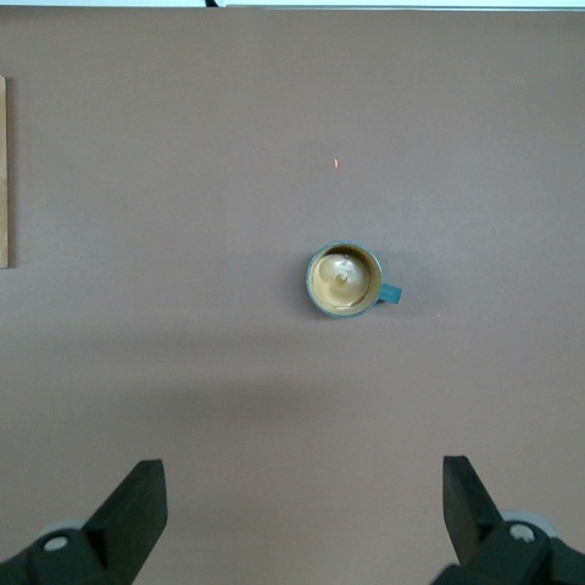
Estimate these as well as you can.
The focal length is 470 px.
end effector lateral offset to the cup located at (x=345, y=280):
1.1 in right
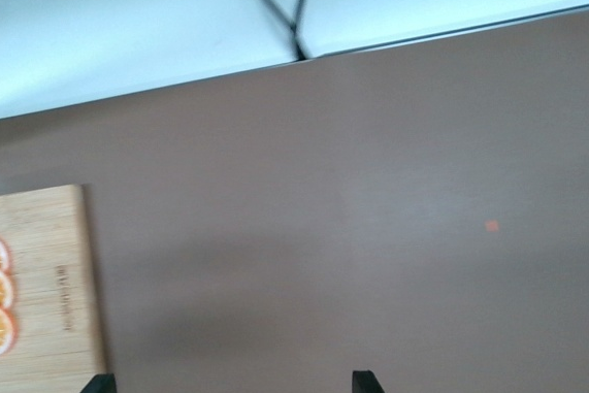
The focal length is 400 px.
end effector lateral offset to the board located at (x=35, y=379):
8.9 in left
